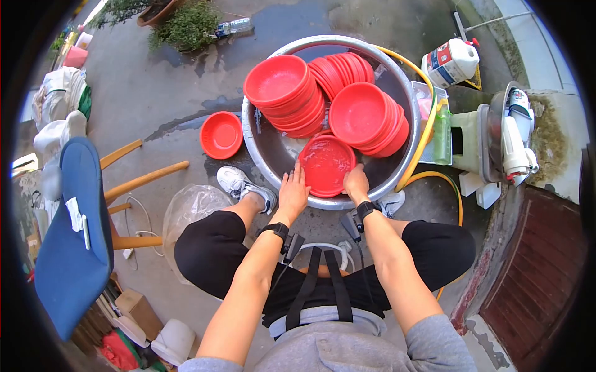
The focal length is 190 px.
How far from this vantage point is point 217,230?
1.094 feet

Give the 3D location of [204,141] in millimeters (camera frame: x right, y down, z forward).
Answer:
(-368, -190, 628)

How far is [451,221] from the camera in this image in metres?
0.726

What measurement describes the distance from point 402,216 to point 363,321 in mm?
510

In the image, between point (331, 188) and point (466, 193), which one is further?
point (466, 193)

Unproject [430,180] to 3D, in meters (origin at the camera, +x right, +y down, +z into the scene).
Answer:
(0.553, -0.052, 0.692)

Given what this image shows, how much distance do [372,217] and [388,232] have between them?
5.2 cm

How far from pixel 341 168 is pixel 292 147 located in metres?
0.190

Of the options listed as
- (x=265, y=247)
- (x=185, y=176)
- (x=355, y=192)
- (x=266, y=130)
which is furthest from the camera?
(x=185, y=176)

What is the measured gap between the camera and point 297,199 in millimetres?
498

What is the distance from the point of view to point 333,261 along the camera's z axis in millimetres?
542

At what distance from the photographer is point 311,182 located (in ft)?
1.889

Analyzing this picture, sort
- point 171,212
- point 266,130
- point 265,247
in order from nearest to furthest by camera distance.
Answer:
1. point 265,247
2. point 266,130
3. point 171,212

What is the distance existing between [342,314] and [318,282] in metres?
0.120

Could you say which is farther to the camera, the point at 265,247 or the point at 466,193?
the point at 466,193

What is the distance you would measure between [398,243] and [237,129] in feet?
2.079

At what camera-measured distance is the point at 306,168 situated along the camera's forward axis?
57.0cm

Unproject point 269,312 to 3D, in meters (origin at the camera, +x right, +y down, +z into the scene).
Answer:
(-0.087, 0.310, 0.415)

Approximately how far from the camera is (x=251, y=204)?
1.860 ft

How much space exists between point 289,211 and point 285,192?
0.248ft

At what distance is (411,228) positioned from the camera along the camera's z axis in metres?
0.435

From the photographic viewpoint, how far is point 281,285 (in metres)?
0.446

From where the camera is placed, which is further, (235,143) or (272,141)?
(235,143)
